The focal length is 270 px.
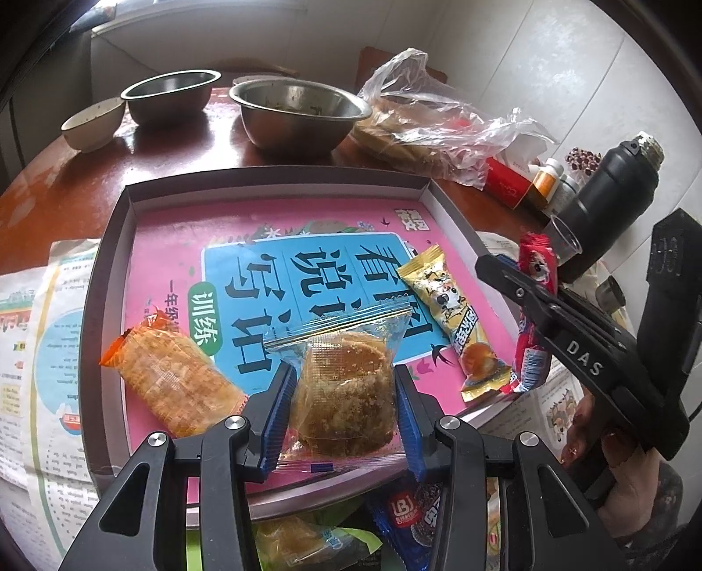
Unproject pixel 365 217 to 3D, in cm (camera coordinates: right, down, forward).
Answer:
(1.8, -7.5, 23.8)

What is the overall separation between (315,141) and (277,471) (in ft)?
0.973

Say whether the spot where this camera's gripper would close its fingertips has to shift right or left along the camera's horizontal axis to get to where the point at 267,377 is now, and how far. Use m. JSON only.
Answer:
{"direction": "left", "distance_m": 0.043}

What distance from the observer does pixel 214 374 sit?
0.111 m

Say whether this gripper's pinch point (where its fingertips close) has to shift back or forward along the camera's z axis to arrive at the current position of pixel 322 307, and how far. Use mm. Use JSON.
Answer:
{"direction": "forward", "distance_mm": 45}

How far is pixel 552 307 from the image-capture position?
0.332ft

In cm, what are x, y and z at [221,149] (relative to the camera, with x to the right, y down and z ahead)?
(-14.9, -18.0, 26.5)

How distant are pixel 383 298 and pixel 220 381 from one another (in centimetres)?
12.5

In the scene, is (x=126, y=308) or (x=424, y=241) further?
(x=424, y=241)

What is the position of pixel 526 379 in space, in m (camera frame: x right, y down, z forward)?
(0.111, 0.049, 0.134)

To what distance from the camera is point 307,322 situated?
16.6 centimetres

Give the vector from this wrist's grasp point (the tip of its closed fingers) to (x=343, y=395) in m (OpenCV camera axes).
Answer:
(0.000, 0.000, -0.035)

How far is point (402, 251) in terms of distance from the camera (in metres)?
0.228

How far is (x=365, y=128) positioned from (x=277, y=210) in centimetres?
19.7

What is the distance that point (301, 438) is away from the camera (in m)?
0.091

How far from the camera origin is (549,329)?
0.101 m

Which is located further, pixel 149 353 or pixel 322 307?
pixel 322 307

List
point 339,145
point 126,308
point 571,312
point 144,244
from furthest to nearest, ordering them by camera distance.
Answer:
point 339,145 → point 144,244 → point 126,308 → point 571,312

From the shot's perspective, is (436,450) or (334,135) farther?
(334,135)

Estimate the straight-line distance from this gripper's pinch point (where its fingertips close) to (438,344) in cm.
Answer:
8.8

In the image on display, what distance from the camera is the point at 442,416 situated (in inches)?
3.21

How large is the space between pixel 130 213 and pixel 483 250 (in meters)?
0.307

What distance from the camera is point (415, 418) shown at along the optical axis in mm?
81

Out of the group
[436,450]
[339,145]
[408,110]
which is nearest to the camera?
[436,450]

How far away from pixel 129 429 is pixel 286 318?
118mm

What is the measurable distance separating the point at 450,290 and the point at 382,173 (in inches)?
5.41

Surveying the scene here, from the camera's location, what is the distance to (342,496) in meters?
0.093
